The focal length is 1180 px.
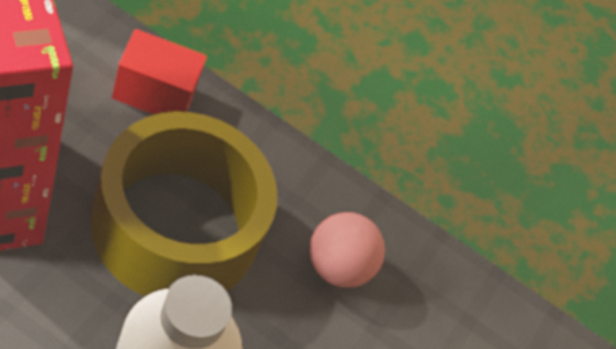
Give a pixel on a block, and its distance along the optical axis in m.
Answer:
[157,74], 0.701 m

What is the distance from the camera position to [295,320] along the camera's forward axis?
2.213 ft

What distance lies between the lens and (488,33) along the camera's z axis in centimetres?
186.1

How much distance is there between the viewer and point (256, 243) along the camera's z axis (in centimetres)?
64.0

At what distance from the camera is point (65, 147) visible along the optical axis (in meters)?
0.70

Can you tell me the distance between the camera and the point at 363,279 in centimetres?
67.3

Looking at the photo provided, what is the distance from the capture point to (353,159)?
1.65m

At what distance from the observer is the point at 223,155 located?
2.233 ft

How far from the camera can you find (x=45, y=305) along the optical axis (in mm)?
637
